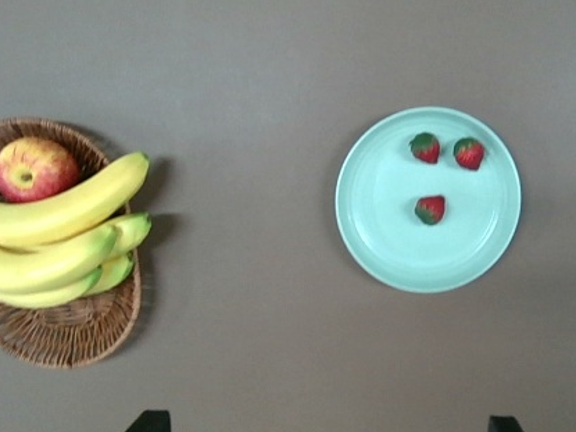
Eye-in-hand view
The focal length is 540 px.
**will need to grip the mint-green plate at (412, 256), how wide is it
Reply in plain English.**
The real width of the mint-green plate at (412, 256) is roughly 0.198 meters.

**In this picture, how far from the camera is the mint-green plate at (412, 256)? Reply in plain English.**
The camera sees the mint-green plate at (412, 256) at a depth of 0.611 meters.

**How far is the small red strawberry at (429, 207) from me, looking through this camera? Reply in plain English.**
The photo places the small red strawberry at (429, 207) at a depth of 0.573 meters.

